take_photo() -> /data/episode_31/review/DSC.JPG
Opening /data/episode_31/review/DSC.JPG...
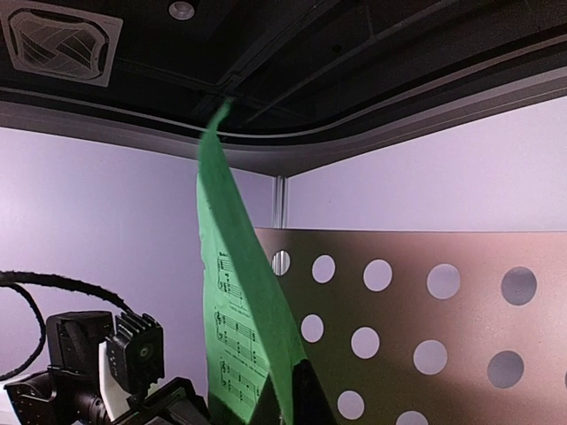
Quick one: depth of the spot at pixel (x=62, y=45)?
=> About 1.51 metres.
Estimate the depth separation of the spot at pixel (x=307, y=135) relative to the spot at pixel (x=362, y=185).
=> About 2.50 metres.
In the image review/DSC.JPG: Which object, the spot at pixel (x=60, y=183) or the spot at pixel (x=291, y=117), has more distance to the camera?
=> The spot at pixel (x=291, y=117).
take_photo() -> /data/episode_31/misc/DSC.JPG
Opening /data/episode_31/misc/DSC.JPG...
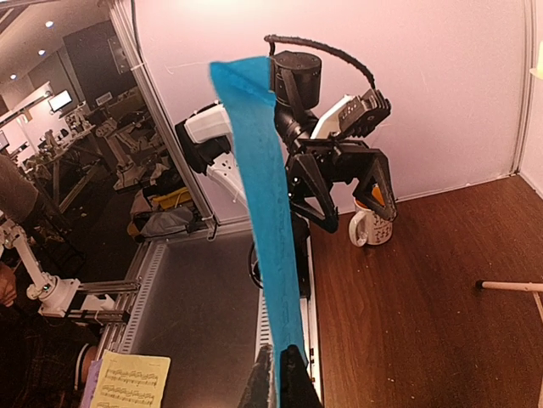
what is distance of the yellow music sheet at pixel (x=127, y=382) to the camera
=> About 0.51 metres.
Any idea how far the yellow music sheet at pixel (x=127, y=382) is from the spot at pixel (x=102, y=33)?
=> About 0.88 metres.
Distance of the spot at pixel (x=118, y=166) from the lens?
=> About 1.24 metres.
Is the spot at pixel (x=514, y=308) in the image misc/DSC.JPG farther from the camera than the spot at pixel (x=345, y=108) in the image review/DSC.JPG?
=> No.
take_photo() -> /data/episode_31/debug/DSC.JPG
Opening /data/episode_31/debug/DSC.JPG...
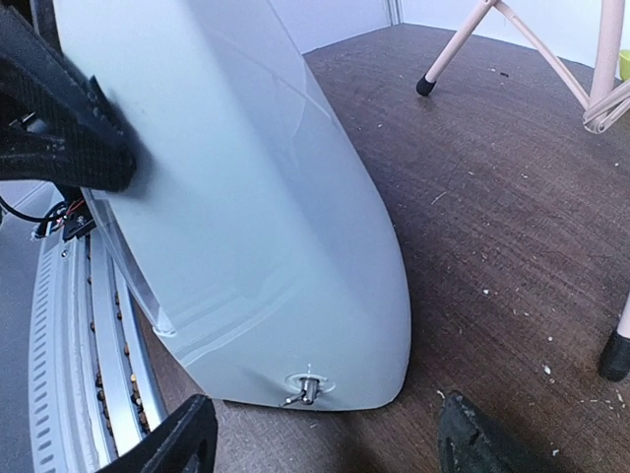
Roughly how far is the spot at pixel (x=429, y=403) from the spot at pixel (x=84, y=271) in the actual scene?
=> About 0.32 metres.
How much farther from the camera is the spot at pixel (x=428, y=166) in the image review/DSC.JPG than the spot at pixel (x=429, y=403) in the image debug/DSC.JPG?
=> 0.36 metres.
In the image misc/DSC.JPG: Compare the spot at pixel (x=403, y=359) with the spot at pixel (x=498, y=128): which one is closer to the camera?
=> The spot at pixel (x=403, y=359).
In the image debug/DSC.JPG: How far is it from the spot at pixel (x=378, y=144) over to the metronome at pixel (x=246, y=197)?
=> About 0.26 metres.
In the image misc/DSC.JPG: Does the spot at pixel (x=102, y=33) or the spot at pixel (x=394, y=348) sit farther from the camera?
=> The spot at pixel (x=102, y=33).
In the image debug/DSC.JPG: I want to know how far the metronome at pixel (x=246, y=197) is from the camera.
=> About 0.08 metres.
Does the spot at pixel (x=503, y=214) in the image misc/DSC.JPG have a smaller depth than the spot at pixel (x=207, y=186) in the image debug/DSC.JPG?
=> No.
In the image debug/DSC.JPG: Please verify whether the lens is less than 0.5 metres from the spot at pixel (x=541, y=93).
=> Yes.
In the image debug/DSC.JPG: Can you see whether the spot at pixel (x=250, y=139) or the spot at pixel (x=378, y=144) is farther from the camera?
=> The spot at pixel (x=378, y=144).
